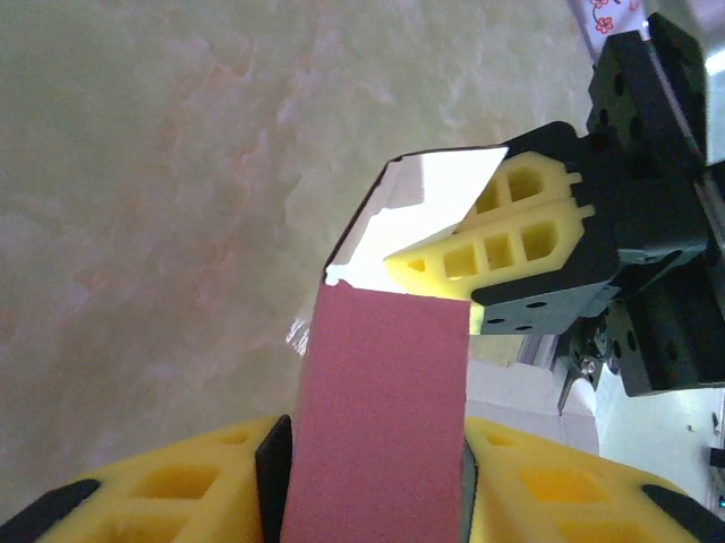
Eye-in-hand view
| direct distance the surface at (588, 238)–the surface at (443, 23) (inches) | 10.2 |
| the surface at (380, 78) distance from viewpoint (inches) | 10.5 |
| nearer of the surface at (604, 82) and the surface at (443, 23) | surface at (604, 82) |
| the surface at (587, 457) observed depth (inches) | 2.8 |
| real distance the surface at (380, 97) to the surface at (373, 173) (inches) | 1.9 |
